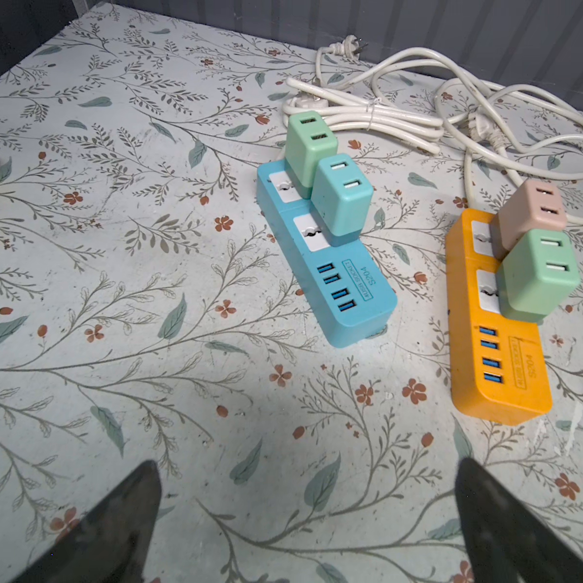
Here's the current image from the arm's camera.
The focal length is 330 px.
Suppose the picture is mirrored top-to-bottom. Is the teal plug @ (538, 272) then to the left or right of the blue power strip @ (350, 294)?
right
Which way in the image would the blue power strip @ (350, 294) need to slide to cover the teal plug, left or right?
right
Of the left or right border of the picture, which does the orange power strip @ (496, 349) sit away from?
left
